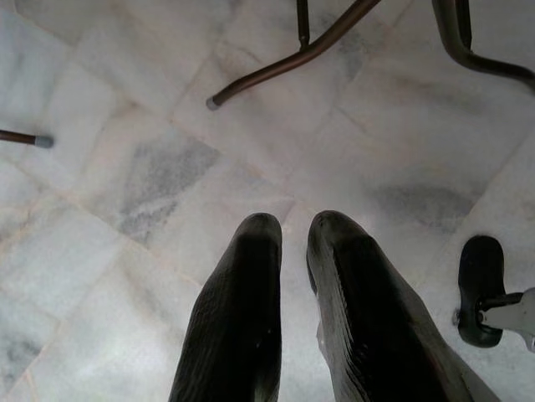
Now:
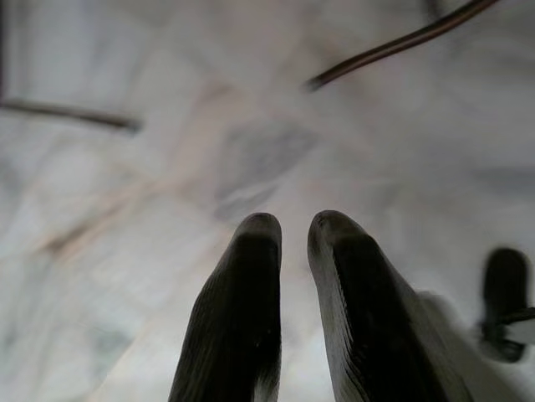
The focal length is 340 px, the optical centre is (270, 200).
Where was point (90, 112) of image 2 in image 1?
[5, 128]
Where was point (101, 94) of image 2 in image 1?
[16, 110]
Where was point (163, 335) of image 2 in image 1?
[70, 341]
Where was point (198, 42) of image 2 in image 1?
[110, 60]
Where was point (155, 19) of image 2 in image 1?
[68, 38]
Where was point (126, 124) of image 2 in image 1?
[40, 140]
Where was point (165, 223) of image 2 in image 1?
[75, 235]
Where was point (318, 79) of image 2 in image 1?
[216, 97]
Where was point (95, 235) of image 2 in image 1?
[9, 247]
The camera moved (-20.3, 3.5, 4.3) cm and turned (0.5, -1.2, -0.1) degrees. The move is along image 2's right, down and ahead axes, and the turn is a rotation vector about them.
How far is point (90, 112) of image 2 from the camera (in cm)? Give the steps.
Match in image 1: (5, 128)
Lens distortion: small
Without the rotation = (5, 128) rotated by (-0.5, 1.2, 0.1) degrees = (17, 132)
Parallax in x = 17 − 90 = -73 px
Pixels from centre = 17 − 270 = -253 px
Depth = (focal length × move right − pixels from centre × move ahead) ÷ parallax = (340 × (-20.3) − (-253) × 4.3) ÷ (-73) = (-6902 − (-1087.9)) ÷ (-73) = -5814.1 ÷ (-73) = 79.6 cm
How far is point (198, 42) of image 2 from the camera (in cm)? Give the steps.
Match in image 1: (110, 60)
Lens distortion: small
Without the rotation = (110, 60) rotated by (-0.5, 1.2, 0.1) degrees = (119, 65)
Parallax in x = 119 − 198 = -79 px
Pixels from centre = 119 − 270 = -151 px
Depth = (focal length × move right − pixels from centre × move ahead) ÷ parallax = (340 × (-20.3) − (-151) × 4.3) ÷ (-79) = (-6902 − (-649.3)) ÷ (-79) = -6252.7 ÷ (-79) = 79.1 cm
